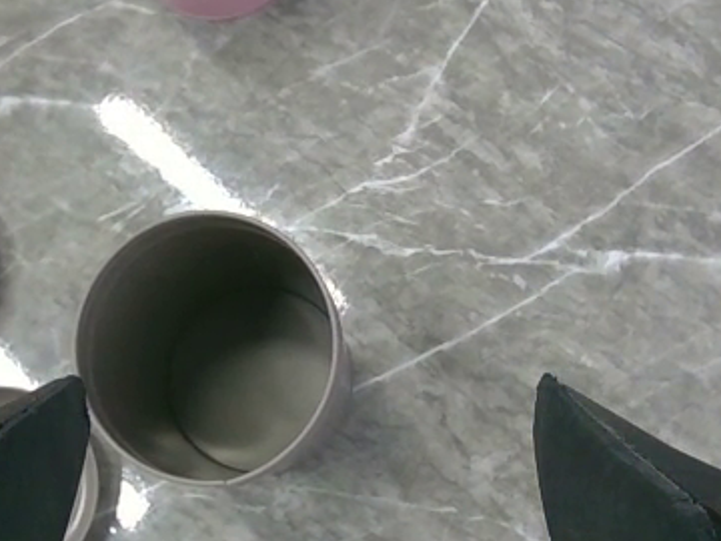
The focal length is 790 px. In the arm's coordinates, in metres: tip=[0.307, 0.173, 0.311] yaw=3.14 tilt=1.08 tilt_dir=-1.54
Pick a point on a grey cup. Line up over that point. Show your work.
Grey cup: pixel (213, 359)
Spot straight below the gripper: (361, 442)
Gap right in the picture ≈ -0.085 m
Gap up in the picture ≈ 0.047 m
Picture right, in the arm's axes = (cos(yaw), sin(yaw)) = (cos(3.14), sin(3.14)) = (-1.000, 0.002)
Picture up, in the arm's axes = (-sin(yaw), cos(yaw)) = (-0.002, -1.000)
Move = gap right × picture right + gap up × picture up = -0.085 × (-1.000, 0.002) + 0.047 × (-0.002, -1.000) = (0.085, -0.047) m
Target = tip + move = (0.307, 0.173) + (0.085, -0.047) = (0.392, 0.126) m
Length of the move = √(0.085² + (-0.047)²) = 0.097 m
Lined up before moving (within 0.02 m)? 0.097 ≥ 0.02, so no
